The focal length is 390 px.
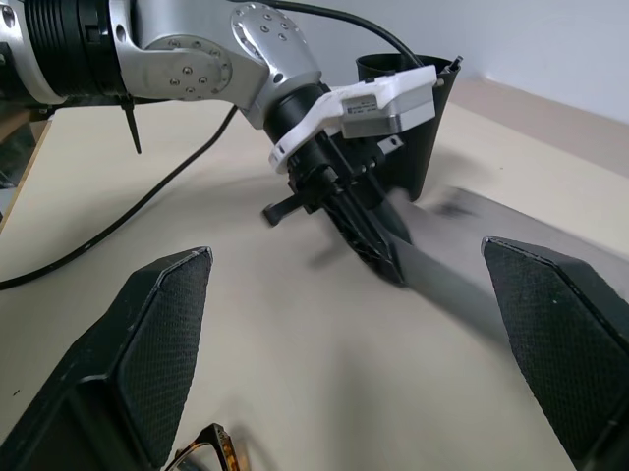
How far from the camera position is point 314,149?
23.5cm

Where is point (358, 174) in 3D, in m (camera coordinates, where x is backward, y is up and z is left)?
(-0.241, 0.037, -0.030)

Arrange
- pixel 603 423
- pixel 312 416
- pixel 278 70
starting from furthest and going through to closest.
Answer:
pixel 278 70 > pixel 312 416 > pixel 603 423

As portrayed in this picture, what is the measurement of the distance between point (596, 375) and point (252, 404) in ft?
0.507

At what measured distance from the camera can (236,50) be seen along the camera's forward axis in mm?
226

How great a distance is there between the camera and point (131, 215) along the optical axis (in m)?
0.318

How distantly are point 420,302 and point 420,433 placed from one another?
0.083 metres

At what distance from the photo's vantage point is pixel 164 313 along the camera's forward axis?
0.235 ft

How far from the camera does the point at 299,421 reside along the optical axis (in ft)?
0.583

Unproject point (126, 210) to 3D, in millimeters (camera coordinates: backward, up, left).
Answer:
(-327, 20, 155)

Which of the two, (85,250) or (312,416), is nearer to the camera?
(312,416)

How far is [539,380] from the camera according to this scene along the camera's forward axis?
0.078m

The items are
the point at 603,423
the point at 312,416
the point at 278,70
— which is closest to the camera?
the point at 603,423

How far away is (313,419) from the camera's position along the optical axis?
0.179 metres

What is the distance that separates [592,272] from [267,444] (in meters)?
0.148

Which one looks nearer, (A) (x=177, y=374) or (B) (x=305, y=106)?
(A) (x=177, y=374)

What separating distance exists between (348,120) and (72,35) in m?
0.151

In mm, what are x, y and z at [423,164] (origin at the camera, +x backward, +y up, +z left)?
(-335, 60, -98)

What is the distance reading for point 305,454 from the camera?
165 millimetres

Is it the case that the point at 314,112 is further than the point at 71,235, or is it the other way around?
the point at 71,235

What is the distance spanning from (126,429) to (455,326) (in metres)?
0.202

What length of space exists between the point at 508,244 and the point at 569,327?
27 millimetres

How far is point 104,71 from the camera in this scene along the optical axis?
21.4cm
